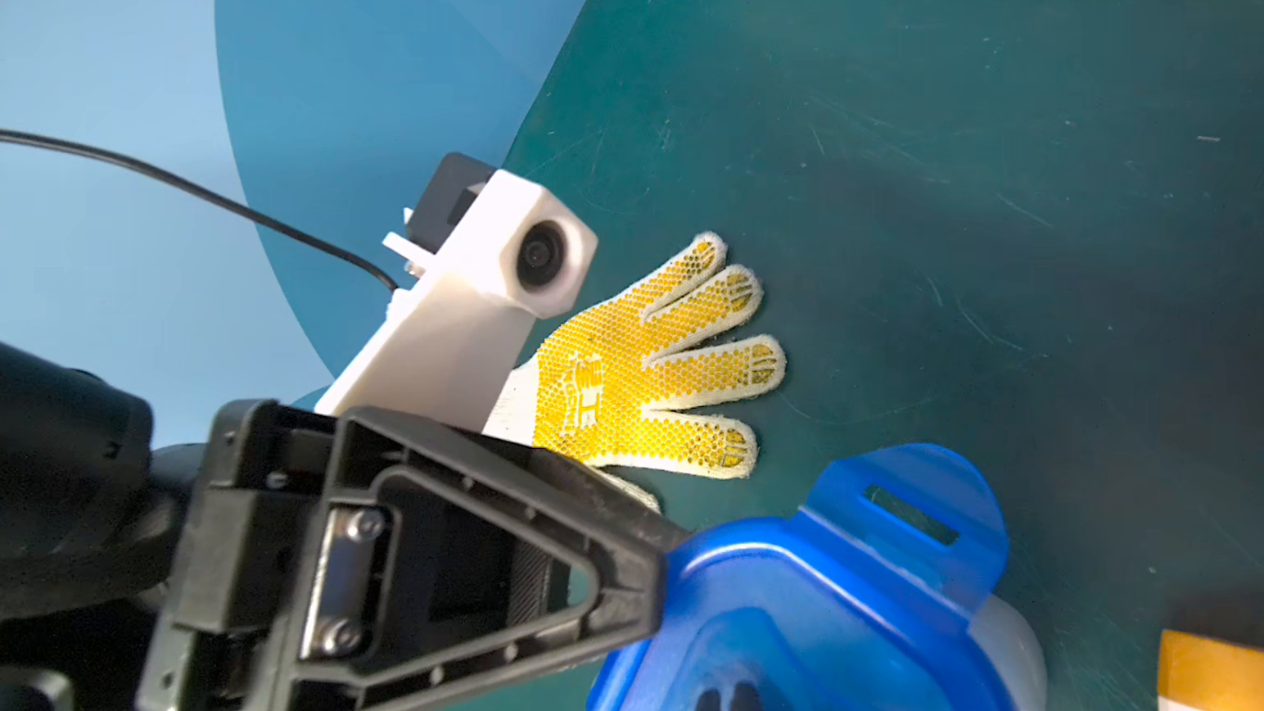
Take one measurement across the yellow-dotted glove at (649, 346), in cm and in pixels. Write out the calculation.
True span ≈ 12.2 cm
Opposite edges: (615, 464), (677, 254)
Span in pixels = √((677 − 615)² + (464 − 254)²) = 219 px
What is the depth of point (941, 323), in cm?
24.2
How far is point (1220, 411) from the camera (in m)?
0.186
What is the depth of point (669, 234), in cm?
34.5
